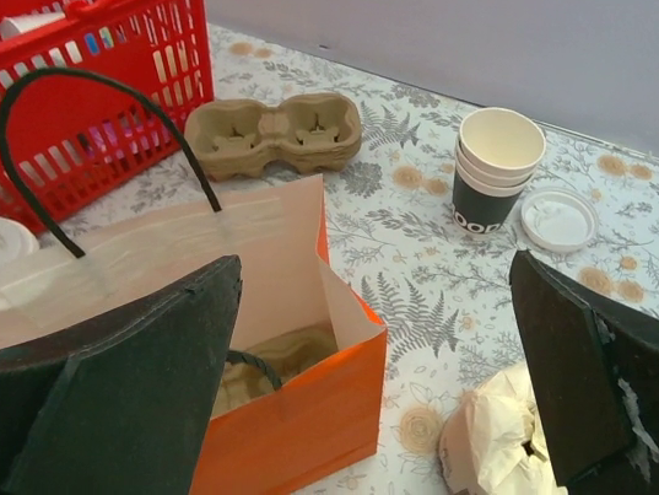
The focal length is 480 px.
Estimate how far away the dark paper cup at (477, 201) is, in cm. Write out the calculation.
True size ≈ 6.6 cm
Edge pixels: (452, 194), (509, 210)
Apparent size = √((509 − 452)² + (210 − 194)²) = 59 px
Depth = focal length × true size / apparent size = 480 × 6.6 / 59 = 53.7 cm
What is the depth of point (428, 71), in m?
0.765
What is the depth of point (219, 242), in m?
0.295
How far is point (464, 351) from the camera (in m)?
0.497
